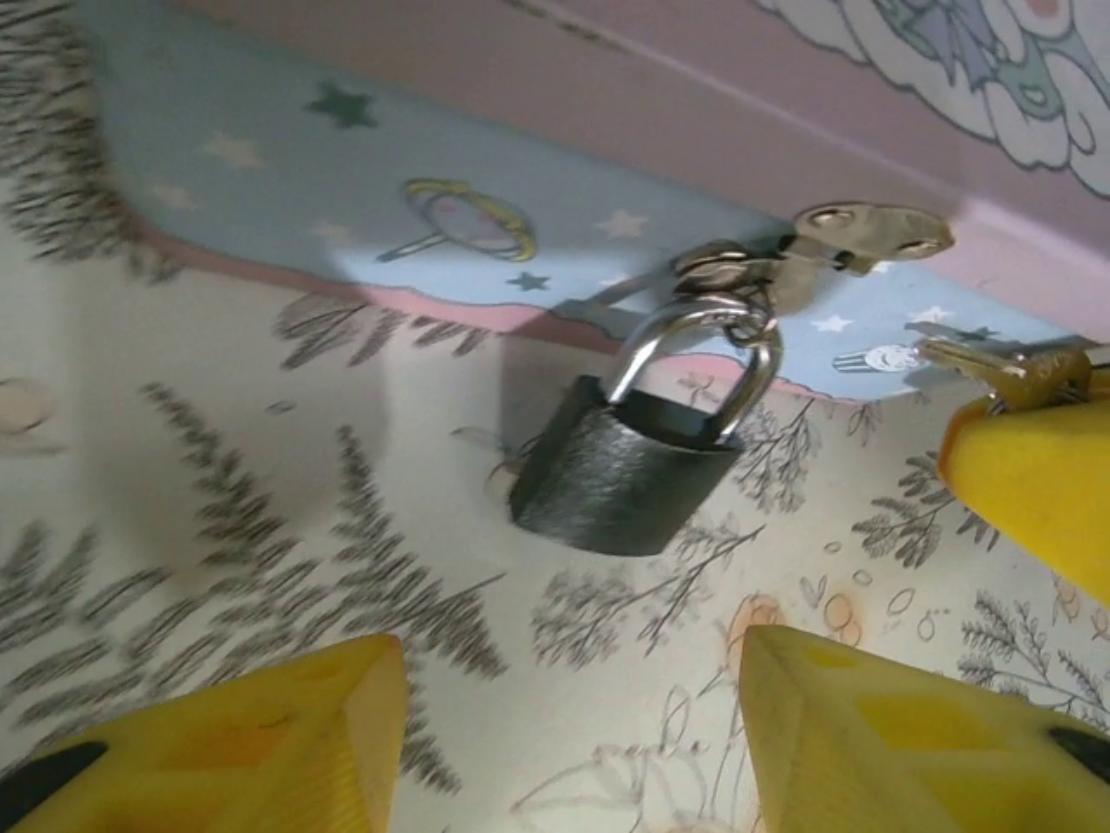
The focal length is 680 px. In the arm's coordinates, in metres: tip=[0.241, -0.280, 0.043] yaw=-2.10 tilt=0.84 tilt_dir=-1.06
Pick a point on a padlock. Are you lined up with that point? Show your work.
Padlock: pixel (628, 465)
Going straight down, the gripper lands at: (498, 650)
Gap right in the image ≈ 0.008 m
Gap up in the image ≈ 0.028 m
Image right, in the arm's axes = (cos(yaw), sin(yaw)) = (cos(-2.10), sin(-2.10)) = (-0.505, -0.863)
Image up, in the arm's axes = (-sin(yaw), cos(yaw)) = (0.863, -0.505)
Move = gap right × image right + gap up × image up = 0.008 × (-0.505, -0.863) + 0.028 × (0.863, -0.505) = (0.020, -0.021) m
Target = tip + move = (0.241, -0.280) + (0.020, -0.021) = (0.261, -0.301) m
Length of the move = √(0.020² + (-0.021)²) = 0.029 m
Lined up (within 0.02 m)? 0.029 ≥ 0.02, so no
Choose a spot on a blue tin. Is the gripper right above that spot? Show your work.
Blue tin: pixel (349, 193)
Going straight down, the gripper lands at: (498, 650)
Gap right in the image ≈ -0.036 m
Gap up in the image ≈ 0.059 m
Image right, in the arm's axes = (cos(yaw), sin(yaw)) = (cos(-2.10), sin(-2.10)) = (-0.505, -0.863)
Image up, in the arm's axes = (-sin(yaw), cos(yaw)) = (0.863, -0.505)
Move = gap right × image right + gap up × image up = -0.036 × (-0.505, -0.863) + 0.059 × (0.863, -0.505) = (0.069, 0.001) m
Target = tip + move = (0.241, -0.280) + (0.069, 0.001) = (0.310, -0.279) m
Length of the move = √(0.069² + 0.001²) = 0.069 m
Lined up (within 0.02 m)? 0.069 ≥ 0.02, so no
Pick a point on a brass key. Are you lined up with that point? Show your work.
Brass key: pixel (1006, 363)
Going straight down, the gripper lands at: (498, 650)
Gap right in the image ≈ 0.081 m
Gap up in the image ≈ 0.050 m
Image right, in the arm's axes = (cos(yaw), sin(yaw)) = (cos(-2.10), sin(-2.10)) = (-0.505, -0.863)
Image up, in the arm's axes = (-sin(yaw), cos(yaw)) = (0.863, -0.505)
Move = gap right × image right + gap up × image up = 0.081 × (-0.505, -0.863) + 0.050 × (0.863, -0.505) = (0.002, -0.095) m
Target = tip + move = (0.241, -0.280) + (0.002, -0.095) = (0.243, -0.375) m
Length of the move = √(0.002² + (-0.095)²) = 0.095 m
Lined up (within 0.02 m)? 0.095 ≥ 0.02, so no
